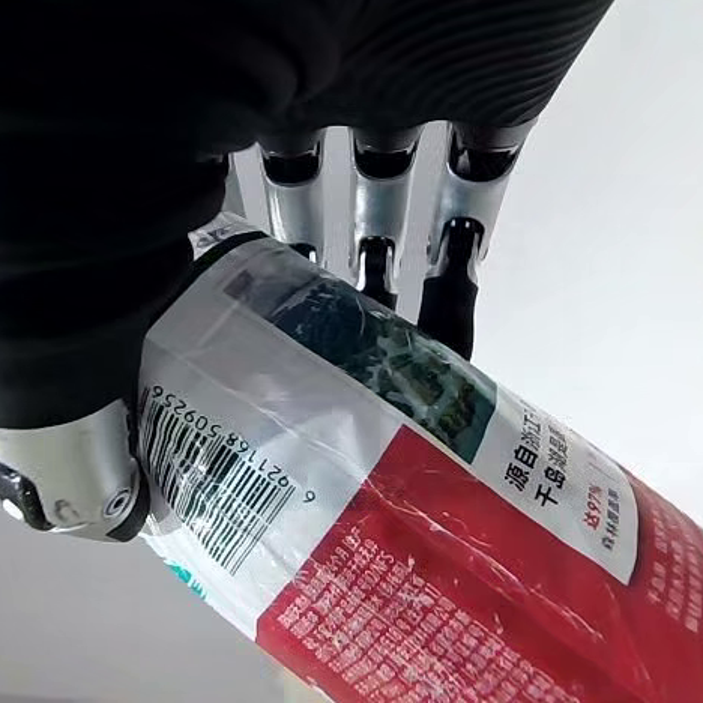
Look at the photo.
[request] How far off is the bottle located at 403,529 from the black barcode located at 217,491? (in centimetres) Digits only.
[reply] 3.2
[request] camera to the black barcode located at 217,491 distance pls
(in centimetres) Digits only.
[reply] 7.9
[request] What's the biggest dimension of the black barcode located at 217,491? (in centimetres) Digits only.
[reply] 2.9
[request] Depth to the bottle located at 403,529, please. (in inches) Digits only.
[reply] 2.9
